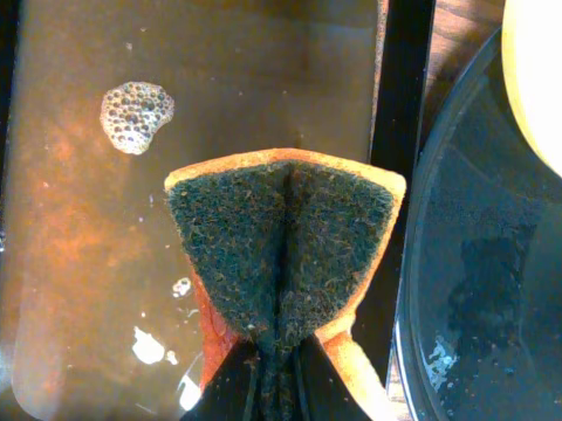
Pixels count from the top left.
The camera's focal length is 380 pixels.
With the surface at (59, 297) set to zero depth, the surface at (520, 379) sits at 0.034 meters.
